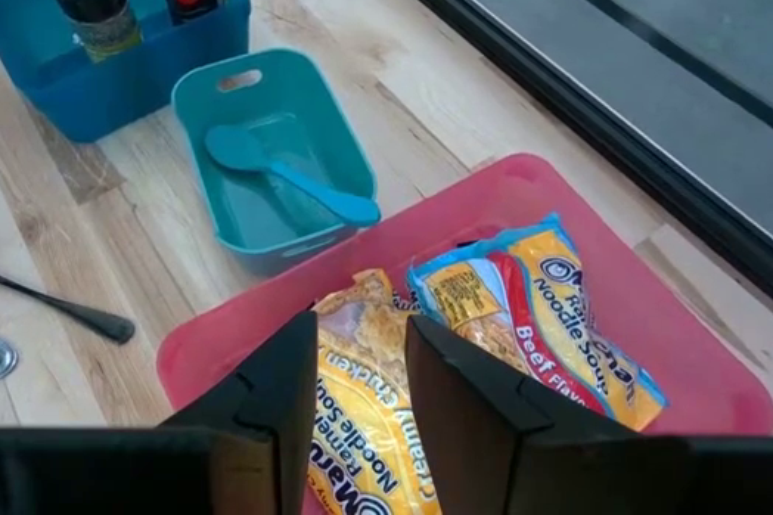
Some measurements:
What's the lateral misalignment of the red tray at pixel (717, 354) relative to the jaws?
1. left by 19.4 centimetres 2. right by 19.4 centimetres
2. right by 19.4 centimetres
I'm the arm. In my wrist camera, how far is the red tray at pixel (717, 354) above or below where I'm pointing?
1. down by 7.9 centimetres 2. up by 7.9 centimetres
1. down by 7.9 centimetres
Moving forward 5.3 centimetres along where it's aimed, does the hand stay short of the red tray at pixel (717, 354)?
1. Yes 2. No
1. Yes
